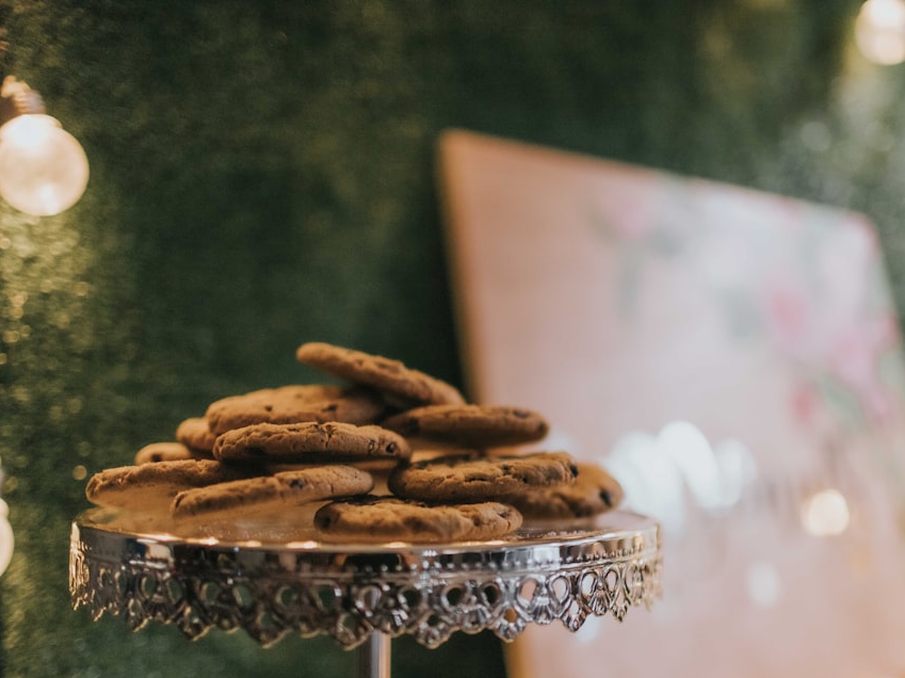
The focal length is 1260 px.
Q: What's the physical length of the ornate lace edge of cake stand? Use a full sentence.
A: Based on the photo, the length of the ornate lace edge of cake stand is estimated at 9.2 in.
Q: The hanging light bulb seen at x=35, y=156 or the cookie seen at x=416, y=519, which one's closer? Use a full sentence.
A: Comparing the cookie seen at x=416, y=519 with the hanging light bulb seen at x=35, y=156, the nearer to the camera is the cookie.
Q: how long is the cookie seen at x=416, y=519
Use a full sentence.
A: The true length of the cookie seen at x=416, y=519, not its pixel size, is 3.3 in.
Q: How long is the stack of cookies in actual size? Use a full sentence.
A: The real-world length of the stack of cookies comes to approximately 8.7 in.
